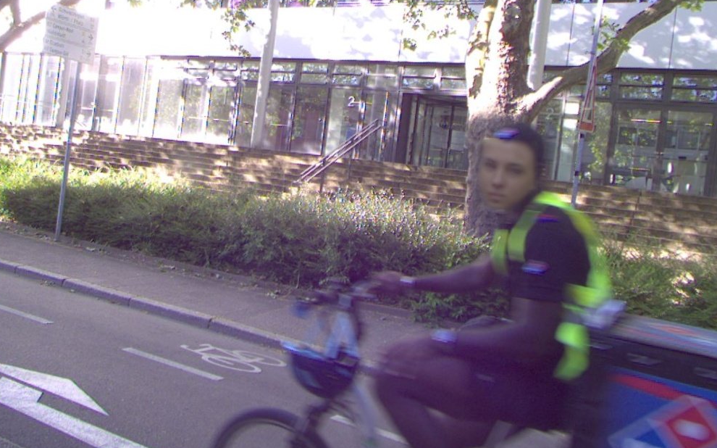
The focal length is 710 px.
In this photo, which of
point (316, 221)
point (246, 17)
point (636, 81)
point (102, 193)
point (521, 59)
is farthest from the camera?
point (636, 81)

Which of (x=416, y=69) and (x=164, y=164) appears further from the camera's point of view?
(x=416, y=69)

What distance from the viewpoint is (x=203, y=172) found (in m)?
18.7

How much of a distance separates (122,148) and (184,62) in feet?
21.9

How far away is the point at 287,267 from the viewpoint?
9.42 m

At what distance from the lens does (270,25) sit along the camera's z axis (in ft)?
65.5

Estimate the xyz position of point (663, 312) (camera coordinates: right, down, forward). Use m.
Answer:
(0.83, 0.23, 2.12)

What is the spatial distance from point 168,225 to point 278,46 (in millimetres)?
14982

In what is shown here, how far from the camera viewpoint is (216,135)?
98.8 ft

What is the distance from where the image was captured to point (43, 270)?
871 centimetres

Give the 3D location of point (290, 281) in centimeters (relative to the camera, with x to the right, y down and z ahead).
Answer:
(-92, 73, 941)

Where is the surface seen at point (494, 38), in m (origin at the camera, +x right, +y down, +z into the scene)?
(1.63, -2.18, 8.88)

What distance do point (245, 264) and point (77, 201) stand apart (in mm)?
3539

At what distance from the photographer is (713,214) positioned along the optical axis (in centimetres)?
1473

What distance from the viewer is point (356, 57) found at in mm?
23106

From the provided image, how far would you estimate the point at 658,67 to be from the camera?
19.5 metres

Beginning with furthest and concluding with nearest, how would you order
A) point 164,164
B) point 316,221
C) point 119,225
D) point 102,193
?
point 164,164, point 102,193, point 119,225, point 316,221

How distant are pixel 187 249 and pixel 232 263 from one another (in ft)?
2.70

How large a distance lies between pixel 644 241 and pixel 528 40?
7123mm

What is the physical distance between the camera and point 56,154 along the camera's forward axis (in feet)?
69.1

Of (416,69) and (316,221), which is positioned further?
(416,69)

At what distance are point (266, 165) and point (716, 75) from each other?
38.5ft

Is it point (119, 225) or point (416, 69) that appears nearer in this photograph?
point (119, 225)
